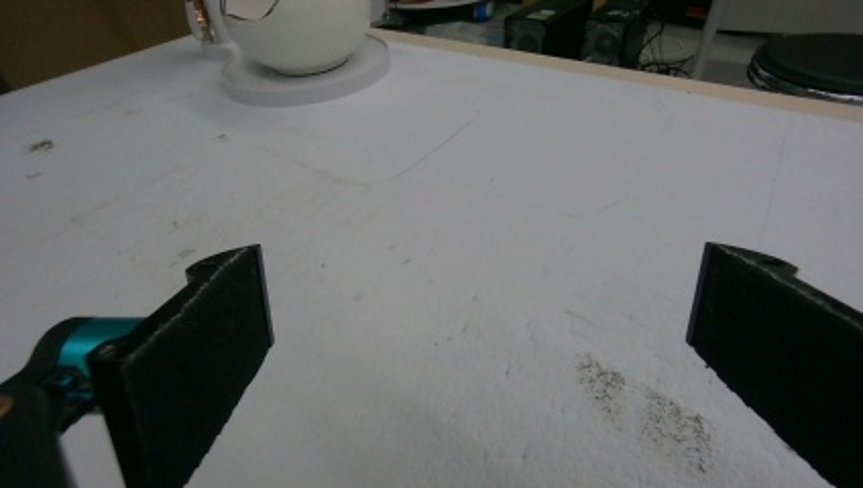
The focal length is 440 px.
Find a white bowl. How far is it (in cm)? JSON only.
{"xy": [300, 35], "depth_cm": 36.4}
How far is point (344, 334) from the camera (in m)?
0.199
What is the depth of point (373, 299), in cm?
21.4
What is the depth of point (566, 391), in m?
0.171
